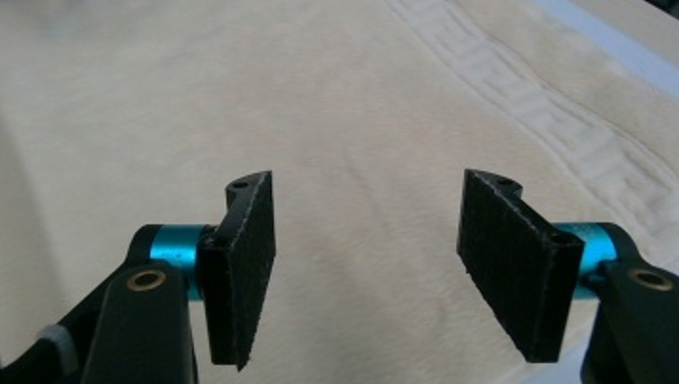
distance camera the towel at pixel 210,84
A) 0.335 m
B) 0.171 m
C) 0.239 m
C) 0.239 m
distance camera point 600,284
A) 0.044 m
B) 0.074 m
B) 0.074 m
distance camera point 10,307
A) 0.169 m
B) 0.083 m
A) 0.169 m
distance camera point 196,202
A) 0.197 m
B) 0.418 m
A) 0.197 m
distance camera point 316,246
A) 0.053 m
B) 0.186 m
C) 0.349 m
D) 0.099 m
B) 0.186 m
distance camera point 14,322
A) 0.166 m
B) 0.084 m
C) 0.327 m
A) 0.166 m
